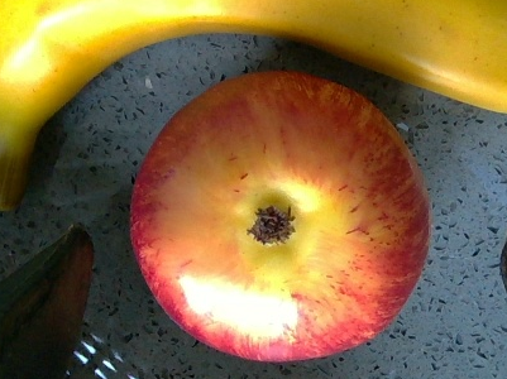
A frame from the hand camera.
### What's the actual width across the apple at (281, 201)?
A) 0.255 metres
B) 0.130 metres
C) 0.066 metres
C) 0.066 metres

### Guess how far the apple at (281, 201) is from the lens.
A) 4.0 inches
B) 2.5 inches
A) 4.0 inches

